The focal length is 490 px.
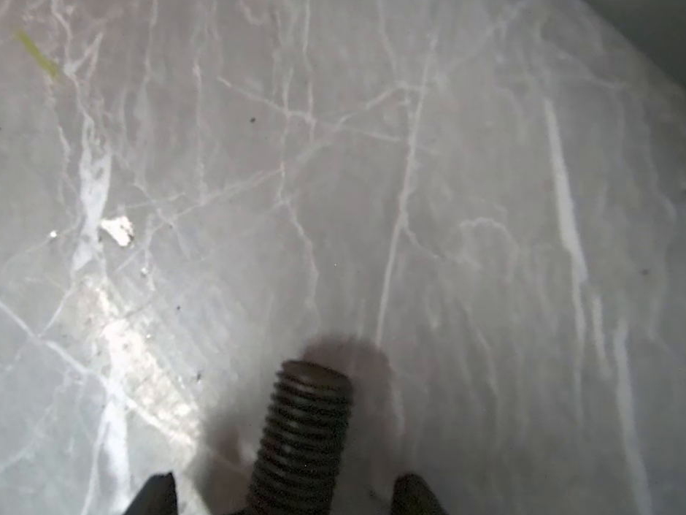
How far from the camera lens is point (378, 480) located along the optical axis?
105 millimetres

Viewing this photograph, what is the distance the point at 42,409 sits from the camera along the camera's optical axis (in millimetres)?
108

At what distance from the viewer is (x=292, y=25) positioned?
0.10m

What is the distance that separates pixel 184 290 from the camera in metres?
0.10

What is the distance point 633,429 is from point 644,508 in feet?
0.04

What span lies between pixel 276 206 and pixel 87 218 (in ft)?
0.14

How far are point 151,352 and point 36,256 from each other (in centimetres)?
3.4

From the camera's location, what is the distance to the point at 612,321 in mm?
99

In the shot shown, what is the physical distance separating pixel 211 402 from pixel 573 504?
7.3 centimetres

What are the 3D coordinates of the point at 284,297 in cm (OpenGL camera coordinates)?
(-1.3, -0.8, -10.3)

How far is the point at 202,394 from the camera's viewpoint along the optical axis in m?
0.11

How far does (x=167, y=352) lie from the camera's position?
10.5 centimetres

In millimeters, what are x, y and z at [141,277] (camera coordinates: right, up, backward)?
(-45, -4, -105)

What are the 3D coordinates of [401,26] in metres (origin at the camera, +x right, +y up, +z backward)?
(0.011, 0.043, -0.098)

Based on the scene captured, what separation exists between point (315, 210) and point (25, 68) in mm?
74

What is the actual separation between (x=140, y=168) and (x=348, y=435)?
0.07m

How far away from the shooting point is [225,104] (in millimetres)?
101

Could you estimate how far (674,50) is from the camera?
0.278 ft
